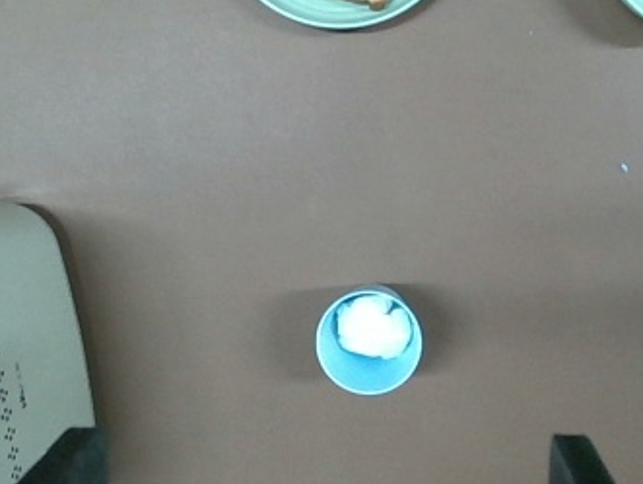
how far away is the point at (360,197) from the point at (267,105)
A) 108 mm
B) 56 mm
A
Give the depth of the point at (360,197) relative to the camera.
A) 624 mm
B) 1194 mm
A
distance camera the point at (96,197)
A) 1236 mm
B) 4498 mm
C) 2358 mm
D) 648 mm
D
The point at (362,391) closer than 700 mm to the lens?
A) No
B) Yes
B
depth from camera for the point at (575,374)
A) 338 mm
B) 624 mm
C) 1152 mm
B
